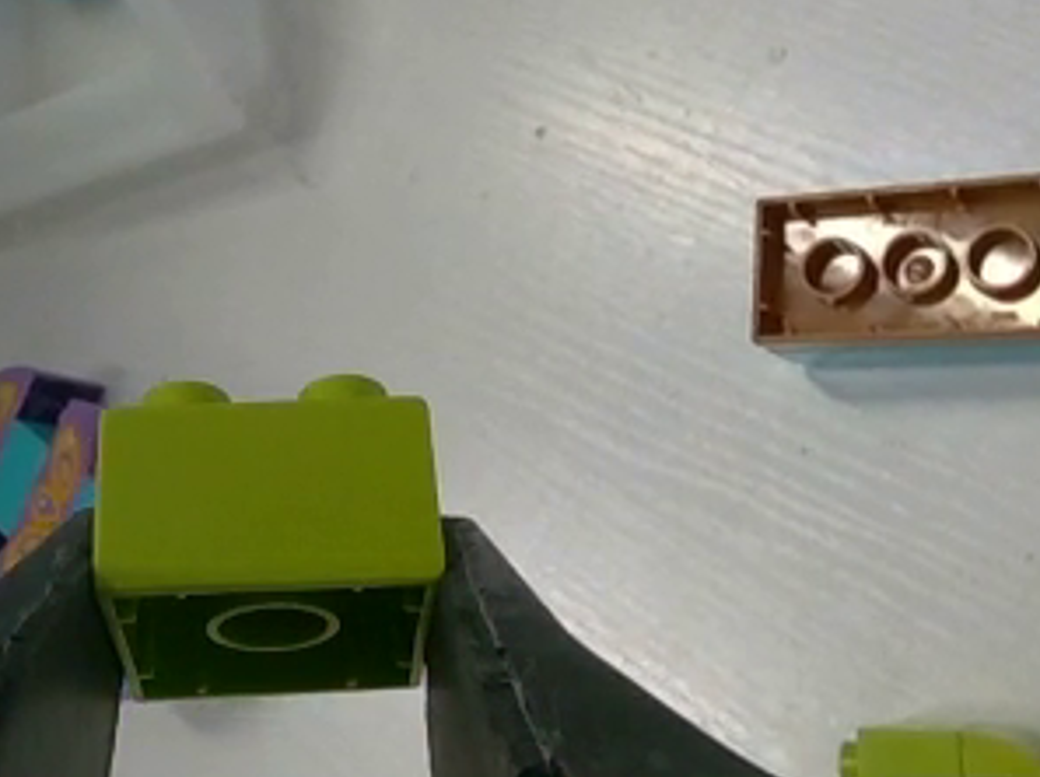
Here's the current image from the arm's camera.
In reality, the lime green studded brick seen at [267, 495] is 3 cm wide.
In this image, the depth of the lime green studded brick seen at [267, 495] is roughly 13 cm.
